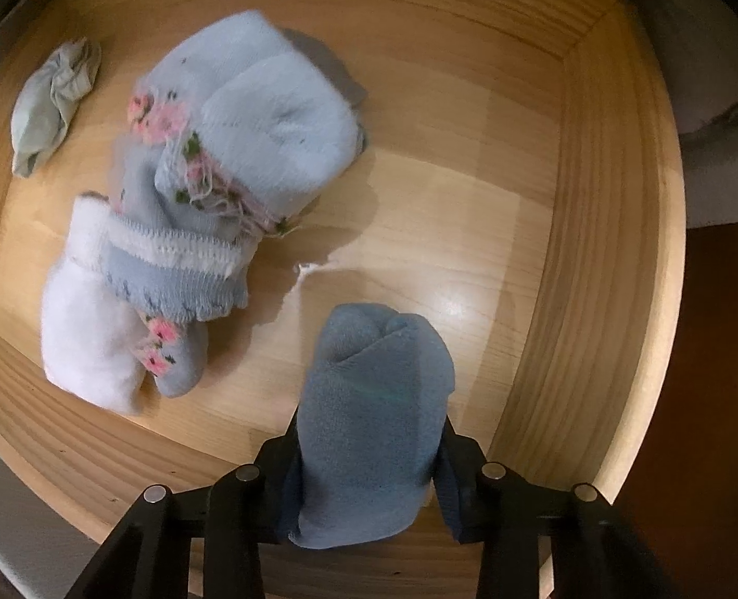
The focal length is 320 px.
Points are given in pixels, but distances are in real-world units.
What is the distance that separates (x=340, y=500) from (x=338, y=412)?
2.8 cm

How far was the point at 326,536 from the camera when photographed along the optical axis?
0.083m

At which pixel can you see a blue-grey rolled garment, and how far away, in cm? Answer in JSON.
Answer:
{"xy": [371, 402], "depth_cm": 8.5}

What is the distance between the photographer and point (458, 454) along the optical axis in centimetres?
8.6

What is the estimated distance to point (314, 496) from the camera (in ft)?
0.272

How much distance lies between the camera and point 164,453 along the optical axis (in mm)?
173

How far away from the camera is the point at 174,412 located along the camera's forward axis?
186mm

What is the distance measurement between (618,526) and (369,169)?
194 millimetres

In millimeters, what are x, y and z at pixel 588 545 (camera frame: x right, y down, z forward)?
(51, 54, 43)

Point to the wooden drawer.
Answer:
[605, 235]

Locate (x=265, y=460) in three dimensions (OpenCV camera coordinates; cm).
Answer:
(-3.1, 4.6, 8.2)

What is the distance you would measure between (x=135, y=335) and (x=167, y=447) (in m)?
0.103

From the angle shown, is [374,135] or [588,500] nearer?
[588,500]

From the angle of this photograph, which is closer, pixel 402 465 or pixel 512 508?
pixel 512 508

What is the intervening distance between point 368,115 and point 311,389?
158 millimetres

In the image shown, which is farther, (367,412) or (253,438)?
(253,438)

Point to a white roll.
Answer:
(85, 334)

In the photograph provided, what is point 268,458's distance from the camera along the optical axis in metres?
0.082

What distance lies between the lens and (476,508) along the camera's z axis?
0.213 ft

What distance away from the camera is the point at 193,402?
0.187 meters
